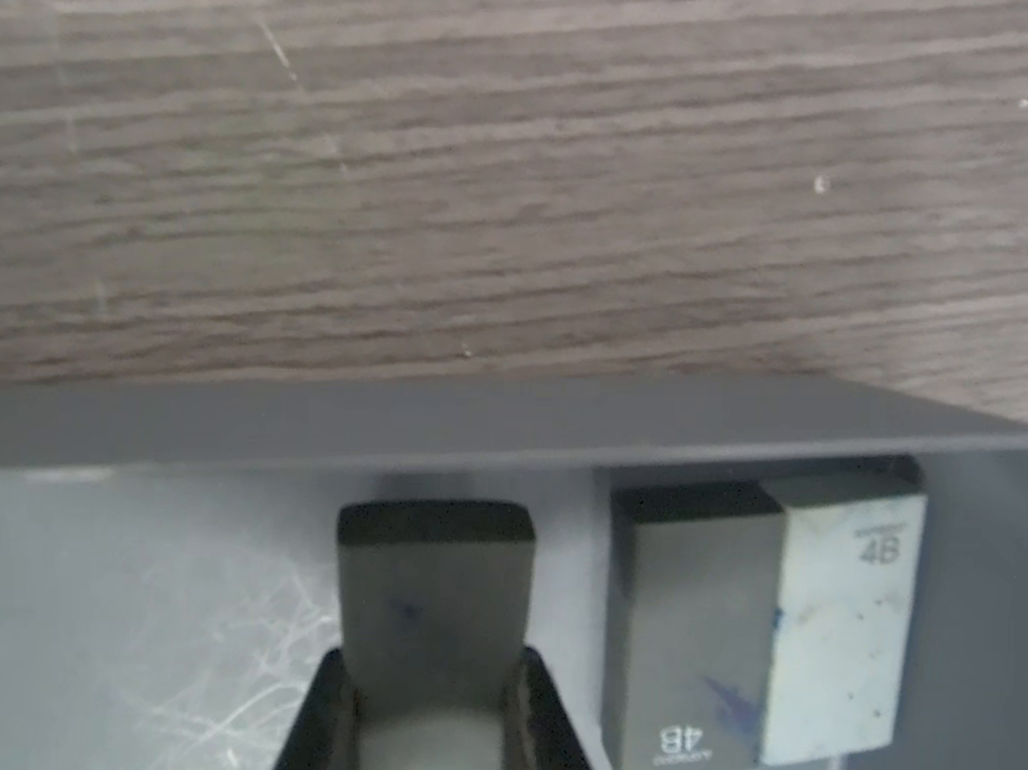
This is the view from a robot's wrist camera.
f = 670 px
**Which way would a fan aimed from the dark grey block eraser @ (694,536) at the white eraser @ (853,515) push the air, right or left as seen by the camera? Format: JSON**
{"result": "right"}

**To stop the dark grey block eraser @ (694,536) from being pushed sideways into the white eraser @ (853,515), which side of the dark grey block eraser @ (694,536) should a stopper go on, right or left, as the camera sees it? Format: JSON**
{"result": "right"}

